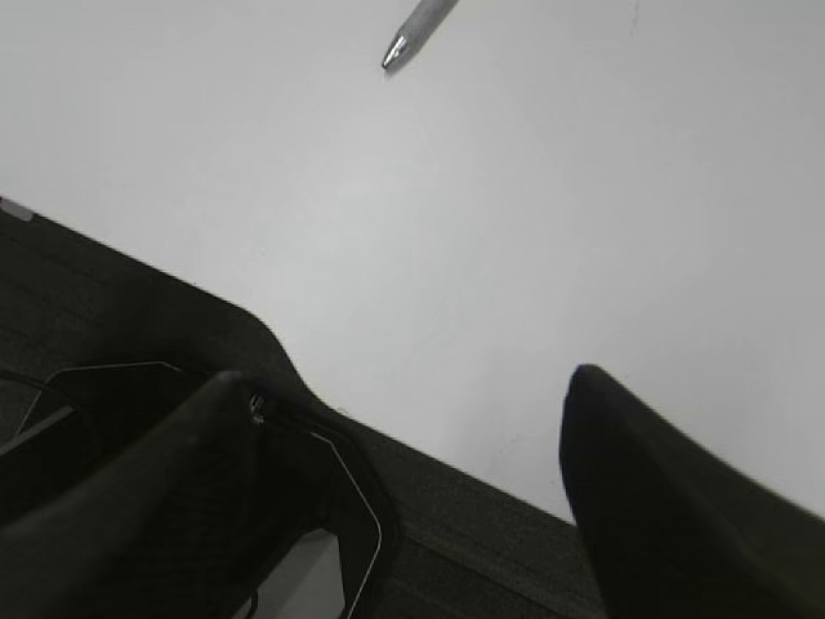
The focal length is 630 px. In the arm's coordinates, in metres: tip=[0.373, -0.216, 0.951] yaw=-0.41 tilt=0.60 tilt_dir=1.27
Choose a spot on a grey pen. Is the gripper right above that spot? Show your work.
Grey pen: pixel (414, 32)
Where the gripper would land: (429, 403)
Error right in the image ≈ -0.004 m
Error up in the image ≈ 0.176 m
Image right, in the arm's axes = (cos(yaw), sin(yaw)) = (cos(-0.41), sin(-0.41)) = (0.917, -0.399)
Image up, in the arm's axes = (-sin(yaw), cos(yaw)) = (0.399, 0.917)
Move = error right × image right + error up × image up = -0.004 × (0.917, -0.399) + 0.176 × (0.399, 0.917) = (0.067, 0.163) m
New position = tip + move = (0.373, -0.216) + (0.067, 0.163) = (0.440, -0.053) m
Length of the move = √(0.067² + 0.163²) = 0.176 m
Lined up (within 0.02 m)? 0.176 ≥ 0.02, so no
